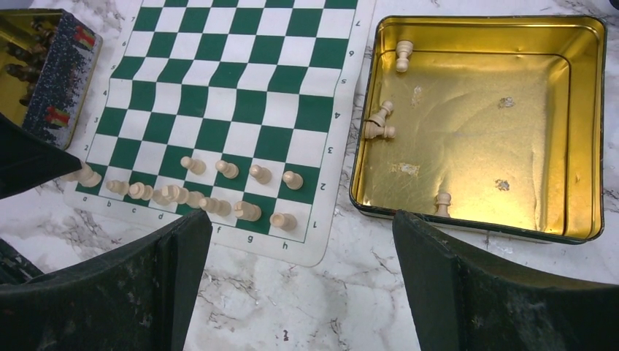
depth of the gold tin at 584,110
[centimeters] 24.4 cm
Looking at this photo, what's the depth of the spot at pixel 414,199 (centimeters)? 28.4 cm
How far does the camera sit from the spot at pixel 441,120 (centimeters)? 29.5 cm
Please compute the straight-line distance between the gold tin at 584,110 and the spot at pixel 350,283. [centimeters] 23.4 cm
How far back from the lens is the spot at pixel 466,167 (centimeters)? 28.0 cm
What distance separates the spot at pixel 350,283 from the camera (centimeters)? 28.4 cm
